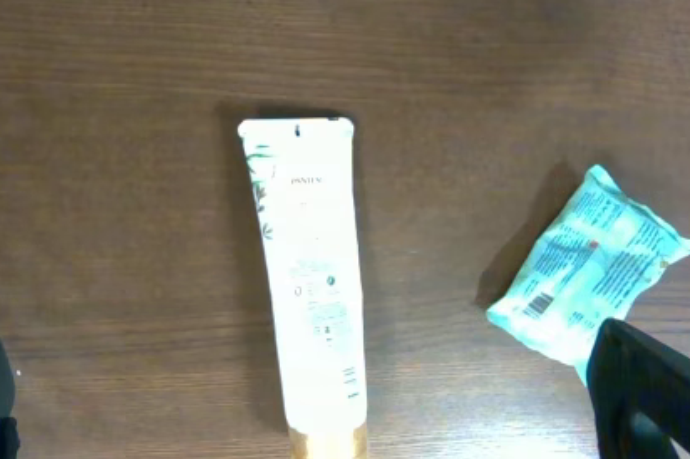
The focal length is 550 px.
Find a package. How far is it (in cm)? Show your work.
Position in the image: (608, 247)
Edge pixels: (538, 350), (645, 206)
Size in pixels = sqrt((645 - 538)**2 + (350 - 206)**2) = 179 px
Actual size ~ 11.7 cm
Distance = focal length * actual size / size in pixels = 550 * 11.7 / 179 = 35.9 cm
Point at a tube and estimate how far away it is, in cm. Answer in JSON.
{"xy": [298, 148], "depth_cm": 34.1}
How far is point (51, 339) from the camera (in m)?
0.34
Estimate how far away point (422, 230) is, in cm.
37.1
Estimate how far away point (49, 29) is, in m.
0.34
